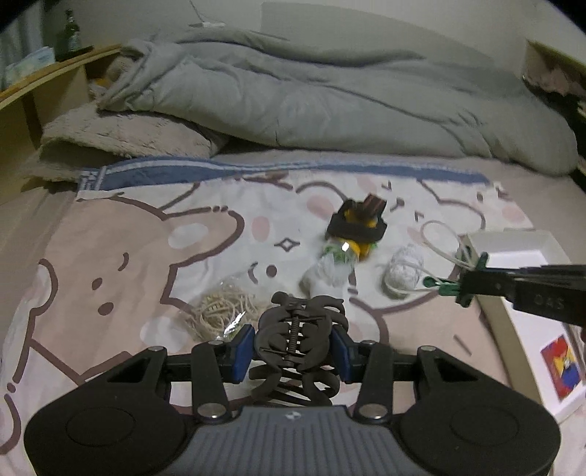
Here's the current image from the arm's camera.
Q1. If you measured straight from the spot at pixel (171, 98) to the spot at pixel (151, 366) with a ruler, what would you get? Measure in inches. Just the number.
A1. 21.9

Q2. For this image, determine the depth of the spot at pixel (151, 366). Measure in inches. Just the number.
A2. 3.2

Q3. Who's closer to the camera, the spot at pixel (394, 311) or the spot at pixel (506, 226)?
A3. spot at pixel (394, 311)

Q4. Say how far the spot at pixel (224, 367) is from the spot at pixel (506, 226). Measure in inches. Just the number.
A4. 24.6

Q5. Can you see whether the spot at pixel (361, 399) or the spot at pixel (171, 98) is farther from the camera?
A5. spot at pixel (171, 98)

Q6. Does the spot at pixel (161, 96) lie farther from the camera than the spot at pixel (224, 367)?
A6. yes

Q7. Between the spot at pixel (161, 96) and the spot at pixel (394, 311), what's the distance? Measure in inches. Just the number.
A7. 22.3

